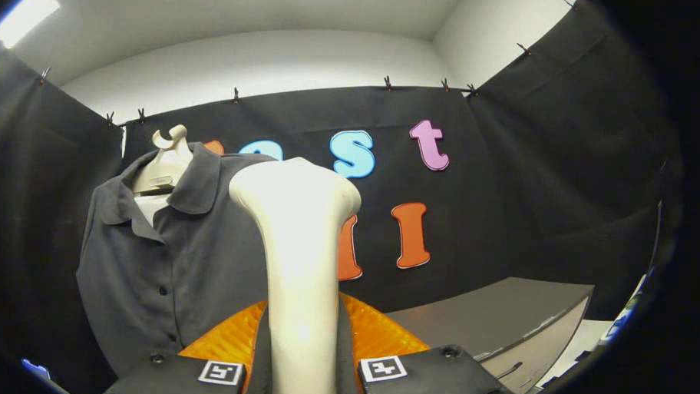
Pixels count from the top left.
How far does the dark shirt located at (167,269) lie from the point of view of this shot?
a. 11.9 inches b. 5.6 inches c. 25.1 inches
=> a. 11.9 inches
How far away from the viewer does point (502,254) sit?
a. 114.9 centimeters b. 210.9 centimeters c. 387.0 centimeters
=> a. 114.9 centimeters
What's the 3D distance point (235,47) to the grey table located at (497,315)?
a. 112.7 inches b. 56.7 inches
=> a. 112.7 inches
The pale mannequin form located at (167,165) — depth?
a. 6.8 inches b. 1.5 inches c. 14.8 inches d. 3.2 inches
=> c. 14.8 inches
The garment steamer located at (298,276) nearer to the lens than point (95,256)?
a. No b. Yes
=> b. Yes
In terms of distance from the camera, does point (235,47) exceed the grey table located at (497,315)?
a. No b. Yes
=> b. Yes
